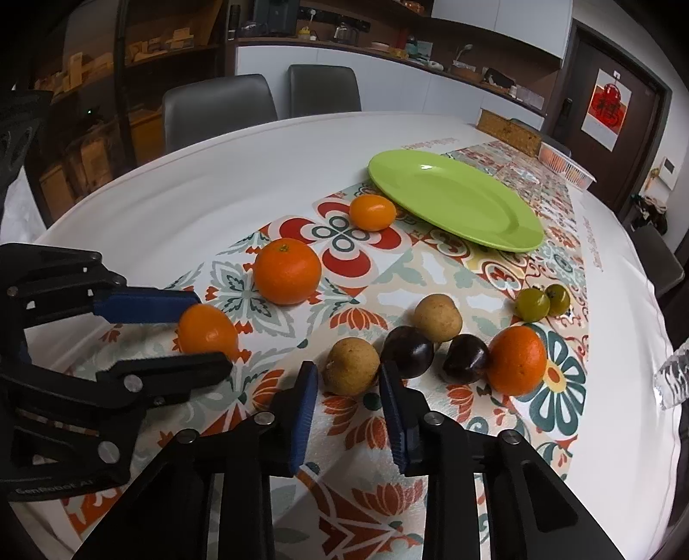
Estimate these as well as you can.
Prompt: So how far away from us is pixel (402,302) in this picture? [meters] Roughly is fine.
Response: That's 0.17 m.

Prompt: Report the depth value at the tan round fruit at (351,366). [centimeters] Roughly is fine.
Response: About 11 cm.

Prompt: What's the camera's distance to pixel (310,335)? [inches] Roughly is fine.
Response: Looks like 6 in.

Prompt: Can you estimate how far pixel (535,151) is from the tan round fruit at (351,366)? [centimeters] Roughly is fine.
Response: The distance is about 109 cm.

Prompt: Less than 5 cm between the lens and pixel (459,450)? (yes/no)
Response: no

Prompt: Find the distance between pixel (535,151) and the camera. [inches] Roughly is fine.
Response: About 28 in.

